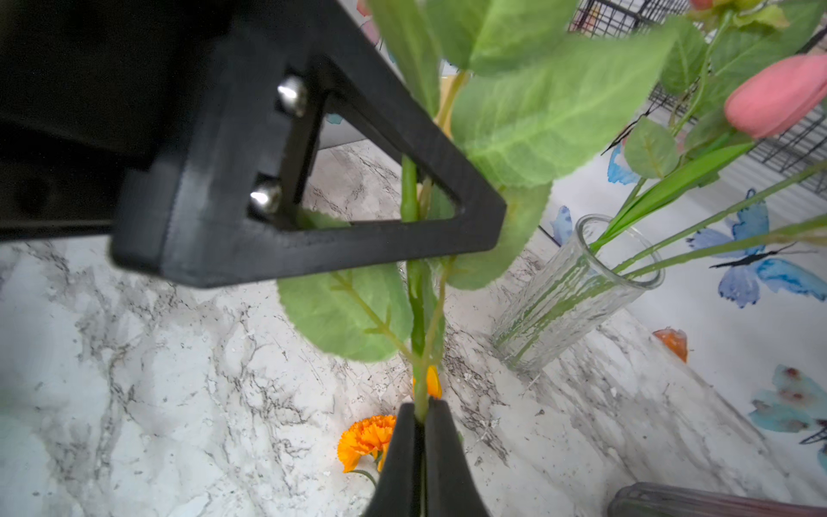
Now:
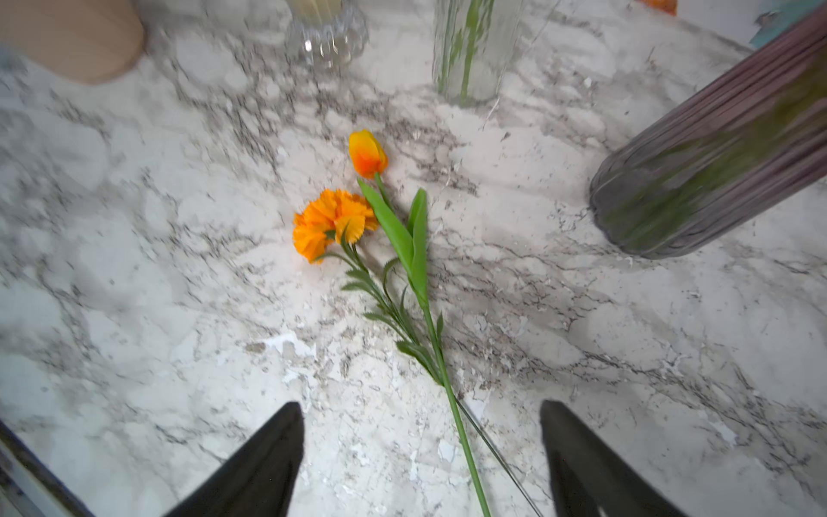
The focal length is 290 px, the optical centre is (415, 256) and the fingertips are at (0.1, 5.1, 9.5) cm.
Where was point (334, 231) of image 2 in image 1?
[378, 452]
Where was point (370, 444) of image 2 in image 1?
out of view
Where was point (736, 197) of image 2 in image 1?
out of view
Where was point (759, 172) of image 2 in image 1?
out of view
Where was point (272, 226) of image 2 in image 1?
[322, 409]
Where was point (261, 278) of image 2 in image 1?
[291, 461]
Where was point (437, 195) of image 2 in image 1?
[471, 446]
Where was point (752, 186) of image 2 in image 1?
out of view
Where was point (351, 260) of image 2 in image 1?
[377, 483]
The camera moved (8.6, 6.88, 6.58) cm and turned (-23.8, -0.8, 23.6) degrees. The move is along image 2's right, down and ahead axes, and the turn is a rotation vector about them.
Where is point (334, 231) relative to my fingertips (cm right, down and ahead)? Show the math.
In image 1: (378, 452)
Lens distortion: small
Corrected for the turn = (378, 452) rotated by (23.8, 0.8, -23.6) degrees = (434, 309)
Disparity in x = 434 - 334 = 100 px
Pixels from centre = 434 - 415 = 19 px
Depth = (focal length * move right - pixels from centre * move ahead) / disparity = (290 * 8.6 - 19 * 6.58) / 100 = (2494 - 125.02) / 100 = 2368.98 / 100 = 23.7 cm
Right of the camera = (x - centre x) * depth / focal length = (334 - 415) * 23.7 / 290 = -6.6 cm
Down from the camera = (y - centre y) * depth / focal length = (231 - 256) * 23.7 / 290 = -2.0 cm
From the fingertips = (right, down, depth) - fingertips = (-6.6, -2.0, 23.7) - (0.1, 5.1, 9.5) = (-6.7, -7.1, 14.2) cm
Between the fingers? no
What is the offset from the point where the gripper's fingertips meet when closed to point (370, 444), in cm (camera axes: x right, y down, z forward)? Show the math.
In image 1: out of view, so can't triangulate
Estimated depth ~ 23.1 cm
Right of the camera ~ -3.6 cm
Down from the camera ~ 14.0 cm
From the fingertips = (right, down, depth) - fingertips = (-3.6, 14.0, 23.1) - (0.1, 5.1, 9.5) = (-3.7, 8.9, 13.6) cm
Between the fingers? no
